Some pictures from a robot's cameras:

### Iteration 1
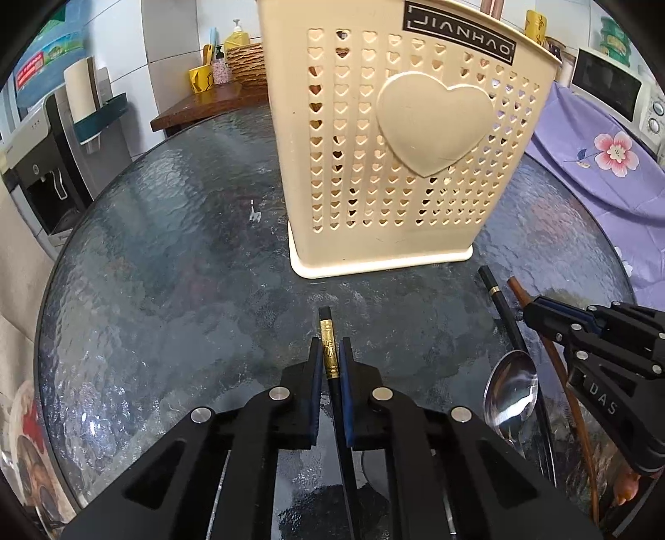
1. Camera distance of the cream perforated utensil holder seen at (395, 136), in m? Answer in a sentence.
In this image, the depth of the cream perforated utensil holder seen at (395, 136) is roughly 0.089 metres.
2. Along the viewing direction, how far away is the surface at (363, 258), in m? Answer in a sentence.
The z-distance from the camera to the surface at (363, 258) is 0.155 metres.
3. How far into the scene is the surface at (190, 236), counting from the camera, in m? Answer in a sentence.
The camera is separated from the surface at (190, 236) by 0.184 metres.
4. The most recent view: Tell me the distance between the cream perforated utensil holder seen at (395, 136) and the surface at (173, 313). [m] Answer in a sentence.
The estimated distance from the surface at (173, 313) to the cream perforated utensil holder seen at (395, 136) is 0.160 metres.
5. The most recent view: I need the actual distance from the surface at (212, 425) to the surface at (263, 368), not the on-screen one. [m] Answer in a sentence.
The segment joining the surface at (212, 425) and the surface at (263, 368) has a length of 0.065 metres.

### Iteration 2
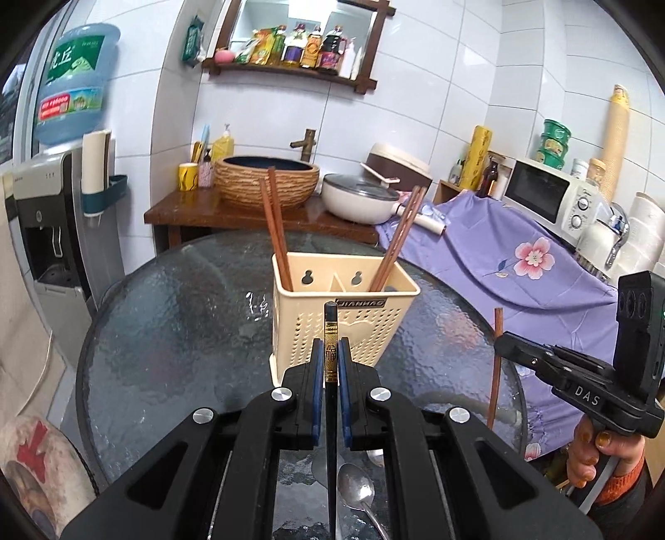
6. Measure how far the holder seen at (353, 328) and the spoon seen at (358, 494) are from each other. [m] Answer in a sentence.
As the crow flies, the holder seen at (353, 328) to the spoon seen at (358, 494) is 0.173 metres.
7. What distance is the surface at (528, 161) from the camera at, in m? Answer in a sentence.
The range from the camera to the surface at (528, 161) is 0.748 metres.
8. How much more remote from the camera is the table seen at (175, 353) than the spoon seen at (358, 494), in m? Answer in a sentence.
The extra depth of the table seen at (175, 353) over the spoon seen at (358, 494) is 0.111 metres.

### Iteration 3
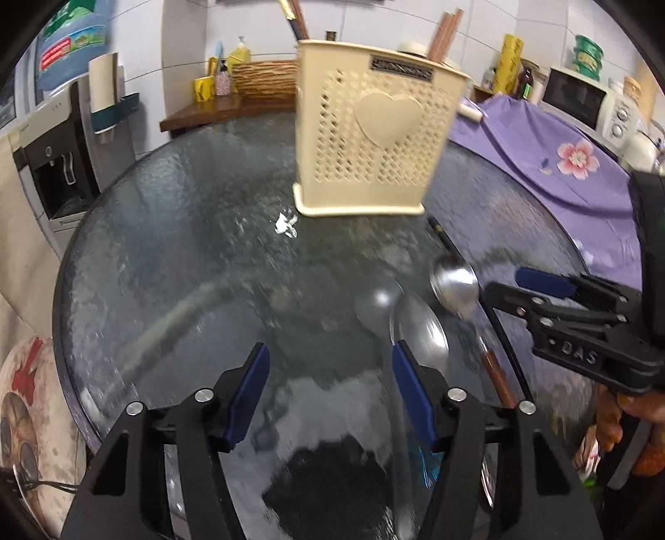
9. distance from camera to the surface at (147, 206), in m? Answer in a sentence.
The surface at (147, 206) has a depth from the camera of 0.233 metres.
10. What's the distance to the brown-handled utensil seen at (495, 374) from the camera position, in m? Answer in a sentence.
The camera sees the brown-handled utensil seen at (495, 374) at a depth of 0.132 metres.
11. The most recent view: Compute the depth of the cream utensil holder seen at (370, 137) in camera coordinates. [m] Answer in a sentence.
The cream utensil holder seen at (370, 137) sits 0.178 metres from the camera.
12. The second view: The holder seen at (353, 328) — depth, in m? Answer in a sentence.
The estimated depth of the holder seen at (353, 328) from the camera is 0.250 metres.
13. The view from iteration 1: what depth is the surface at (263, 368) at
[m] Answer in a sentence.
The distance between the lens and the surface at (263, 368) is 0.125 metres.
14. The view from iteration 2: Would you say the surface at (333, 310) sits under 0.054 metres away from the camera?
No.
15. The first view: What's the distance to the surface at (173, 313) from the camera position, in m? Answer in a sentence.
Relative to the camera, the surface at (173, 313) sits at a depth of 0.142 metres.
